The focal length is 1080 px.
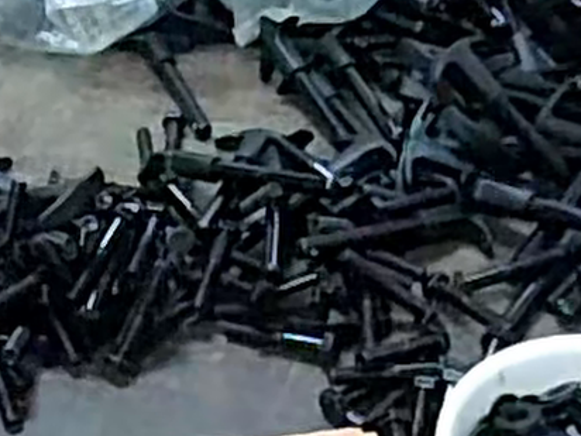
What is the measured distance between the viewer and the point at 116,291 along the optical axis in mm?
573

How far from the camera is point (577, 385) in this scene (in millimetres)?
497

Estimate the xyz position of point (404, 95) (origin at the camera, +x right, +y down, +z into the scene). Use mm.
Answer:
(77, -84, 749)

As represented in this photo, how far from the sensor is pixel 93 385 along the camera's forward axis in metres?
0.559

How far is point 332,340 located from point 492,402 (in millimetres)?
106

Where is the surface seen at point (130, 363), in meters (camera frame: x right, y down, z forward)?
(-0.083, 0.075, 0.557)

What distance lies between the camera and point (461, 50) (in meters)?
0.679

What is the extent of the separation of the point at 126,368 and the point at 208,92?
0.305 metres

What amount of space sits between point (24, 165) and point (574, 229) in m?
0.355

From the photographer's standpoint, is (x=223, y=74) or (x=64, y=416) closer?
(x=64, y=416)

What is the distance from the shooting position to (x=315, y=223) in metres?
0.608

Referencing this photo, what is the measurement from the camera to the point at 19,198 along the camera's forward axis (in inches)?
23.00

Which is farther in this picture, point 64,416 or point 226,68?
point 226,68

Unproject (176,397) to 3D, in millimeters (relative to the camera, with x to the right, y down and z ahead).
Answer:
(-58, 92, 555)

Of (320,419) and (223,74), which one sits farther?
(223,74)

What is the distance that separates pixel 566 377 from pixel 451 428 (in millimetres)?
65

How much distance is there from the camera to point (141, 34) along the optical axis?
2.746ft

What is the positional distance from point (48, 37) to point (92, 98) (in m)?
0.086

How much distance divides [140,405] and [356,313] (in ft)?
0.404

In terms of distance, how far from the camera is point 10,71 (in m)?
0.820

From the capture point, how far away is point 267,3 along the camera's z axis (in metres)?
0.837
